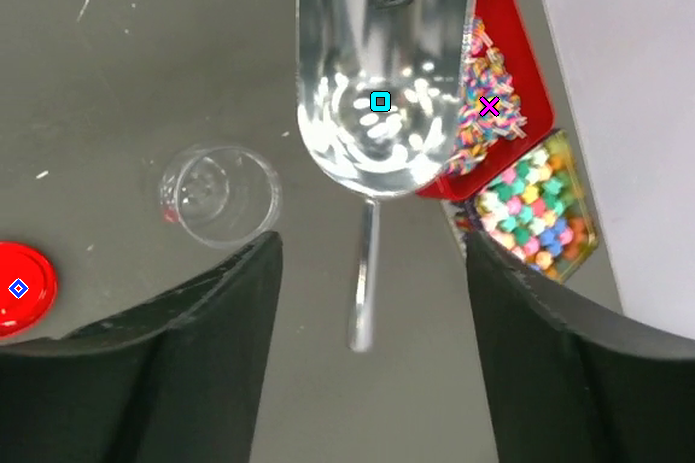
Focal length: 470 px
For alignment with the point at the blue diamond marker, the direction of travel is left.
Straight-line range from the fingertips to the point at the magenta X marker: 41 centimeters.
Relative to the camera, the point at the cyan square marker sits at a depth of 16 centimeters.
